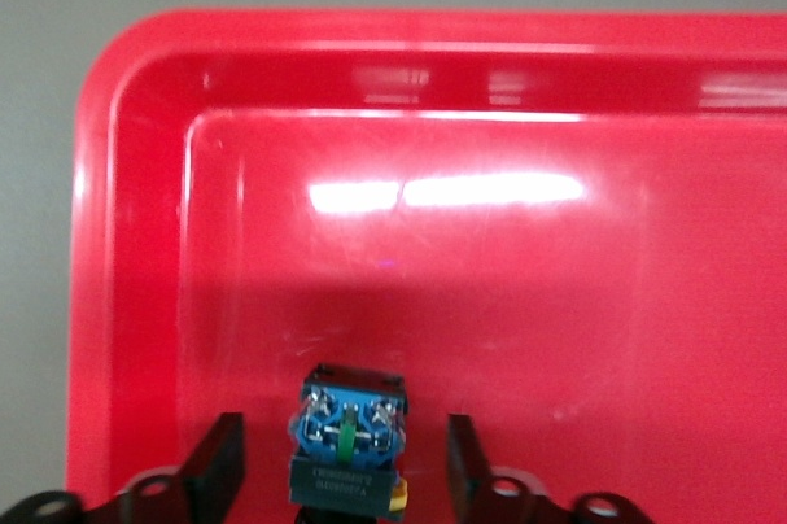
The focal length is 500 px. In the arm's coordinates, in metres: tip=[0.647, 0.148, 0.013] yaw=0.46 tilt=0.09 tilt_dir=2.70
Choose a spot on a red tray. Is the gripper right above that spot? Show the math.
Red tray: at (517, 212)
Spot straight below the gripper: (344, 436)
Error right in the image ≈ 0.061 m
Error up in the image ≈ 0.074 m
Image right, in the arm's axes = (cos(yaw), sin(yaw)) = (cos(0.46), sin(0.46)) = (0.896, 0.444)
Image up, in the arm's axes = (-sin(yaw), cos(yaw)) = (-0.444, 0.896)
Move = error right × image right + error up × image up = 0.061 × (0.896, 0.444) + 0.074 × (-0.444, 0.896) = (0.022, 0.093) m
Target = tip + move = (0.647, 0.148) + (0.022, 0.093) = (0.669, 0.241) m
Length of the move = √(0.022² + 0.093²) = 0.096 m
Lined up (within 0.02 m)? 0.096 ≥ 0.02, so no
